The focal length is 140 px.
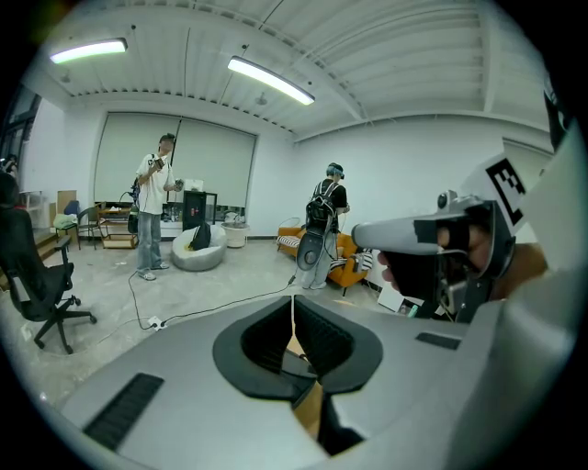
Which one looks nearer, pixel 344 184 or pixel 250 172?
pixel 344 184

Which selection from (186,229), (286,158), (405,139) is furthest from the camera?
(286,158)

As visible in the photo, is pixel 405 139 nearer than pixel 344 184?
Yes

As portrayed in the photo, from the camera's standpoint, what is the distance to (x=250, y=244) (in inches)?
108.75

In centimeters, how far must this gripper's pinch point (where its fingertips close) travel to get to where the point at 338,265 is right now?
161.6

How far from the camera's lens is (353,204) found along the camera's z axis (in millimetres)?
2054

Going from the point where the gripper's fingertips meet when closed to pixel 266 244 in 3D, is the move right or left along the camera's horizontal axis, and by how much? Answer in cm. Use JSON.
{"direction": "left", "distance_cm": 55.2}

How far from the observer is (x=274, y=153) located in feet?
9.52

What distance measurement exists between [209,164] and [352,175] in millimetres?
2630

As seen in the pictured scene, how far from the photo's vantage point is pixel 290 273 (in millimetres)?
1920

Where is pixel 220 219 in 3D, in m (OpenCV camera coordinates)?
(-1.520, -0.227, 2.723)

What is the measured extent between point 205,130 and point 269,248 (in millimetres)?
2695

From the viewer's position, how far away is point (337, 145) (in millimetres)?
2237

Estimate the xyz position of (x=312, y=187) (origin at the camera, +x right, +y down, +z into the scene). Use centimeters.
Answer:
(41.9, -88.0, 274.6)

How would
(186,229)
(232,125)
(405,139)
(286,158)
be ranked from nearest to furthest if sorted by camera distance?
(405,139) < (186,229) < (232,125) < (286,158)

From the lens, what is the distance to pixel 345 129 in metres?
2.07

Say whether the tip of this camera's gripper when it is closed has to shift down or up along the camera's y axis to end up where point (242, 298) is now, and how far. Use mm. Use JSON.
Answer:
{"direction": "down", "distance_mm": 622}

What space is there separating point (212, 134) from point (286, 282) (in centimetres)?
299.9

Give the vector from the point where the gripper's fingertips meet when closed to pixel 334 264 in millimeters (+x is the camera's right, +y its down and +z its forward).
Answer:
(506, 362, 1499)

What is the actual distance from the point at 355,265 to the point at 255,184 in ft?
8.15

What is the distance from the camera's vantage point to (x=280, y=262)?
218.1 centimetres

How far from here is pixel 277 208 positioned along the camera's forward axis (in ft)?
10.66

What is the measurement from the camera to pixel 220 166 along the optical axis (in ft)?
8.13

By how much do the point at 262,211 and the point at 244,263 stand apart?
1466 mm

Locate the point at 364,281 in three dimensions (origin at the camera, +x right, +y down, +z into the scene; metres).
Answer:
(1.062, 0.752, 1.846)

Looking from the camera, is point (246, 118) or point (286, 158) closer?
point (246, 118)

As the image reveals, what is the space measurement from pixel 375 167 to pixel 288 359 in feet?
7.53
